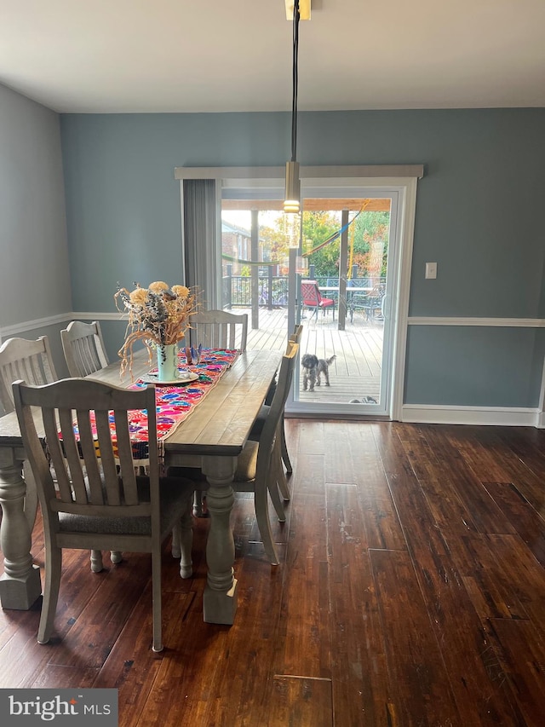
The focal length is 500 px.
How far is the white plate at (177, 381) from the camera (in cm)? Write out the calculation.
Edges: (141, 380), (199, 377)
Physical span ≈ 29.1 cm
Span in pixels = √((199 − 141)² + (380 − 377)²) = 58 px
Depth = focal length × physical span ÷ span in pixels = 500 × 29.1 ÷ 58 = 250.9 cm
